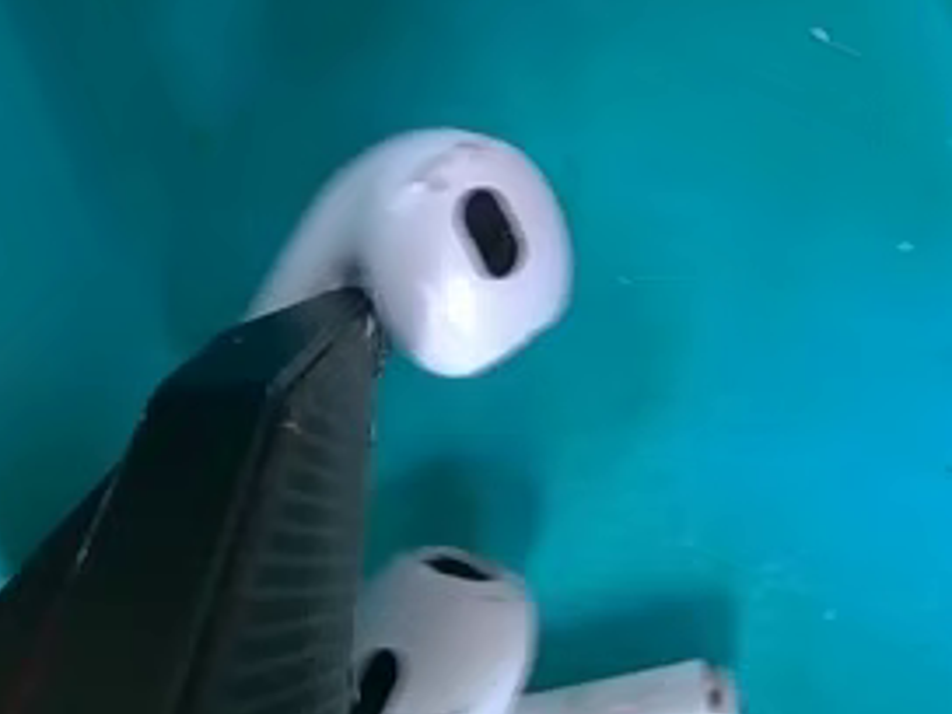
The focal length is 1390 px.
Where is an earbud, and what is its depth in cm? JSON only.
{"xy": [446, 225], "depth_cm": 10.5}
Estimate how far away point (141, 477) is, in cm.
7.3
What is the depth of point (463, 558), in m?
0.13
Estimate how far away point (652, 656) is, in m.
0.14
